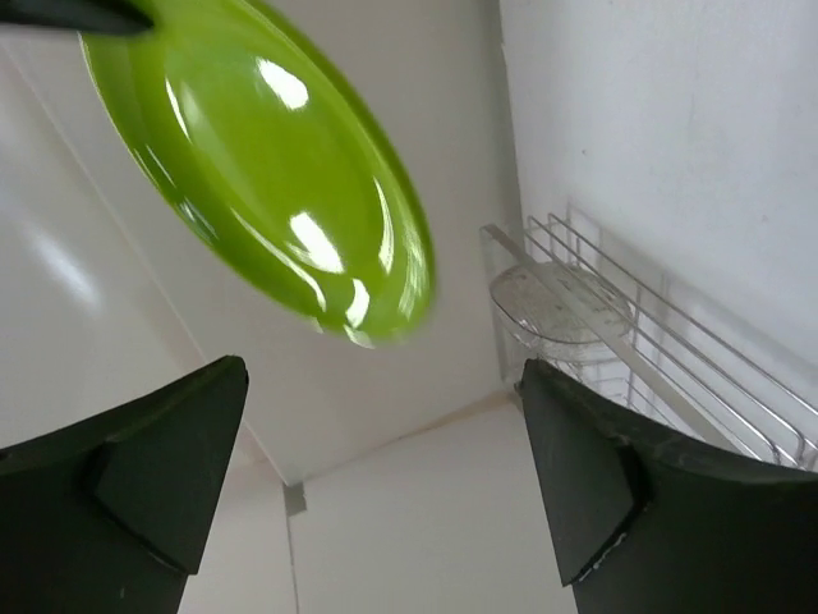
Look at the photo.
Operator: Would the test x < width / 2 evaluate to true for the rack at pixel (578, 310)? Format: JSON
Robot: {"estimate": "no"}
Operator: Compared with the right side of the image, does the left side show more or less of the lime green plate at pixel (253, 137)? Format: JSON
Robot: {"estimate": "more"}
